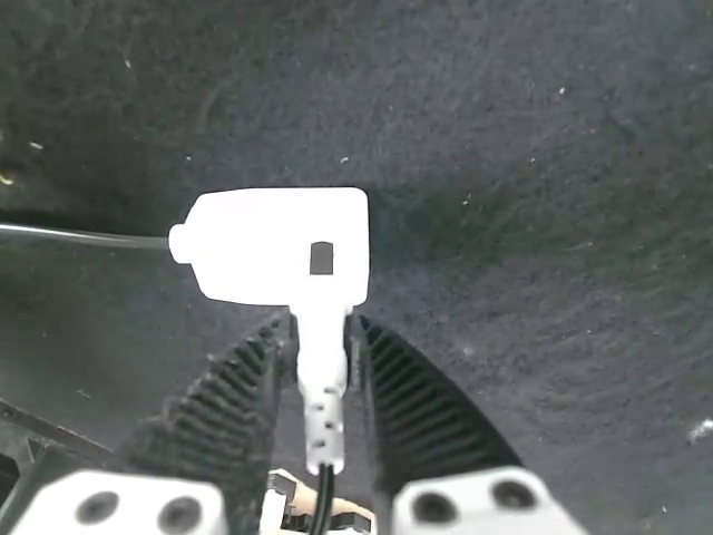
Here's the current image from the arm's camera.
Operator: Compare the depth of the spot at pixel (359, 484) and the black cloth seen at (557, 166); which is closer to the camera?
Robot: The black cloth seen at (557, 166)
Operator: When you look at this picture and think about how far things are from the camera, which would you say is nearer, the two-prong plug seen at (323, 390) or the spot at pixel (423, 338)?
Robot: The two-prong plug seen at (323, 390)
Operator: The spot at pixel (693, 417) is how far from the camera?
Robot: About 19.2 centimetres
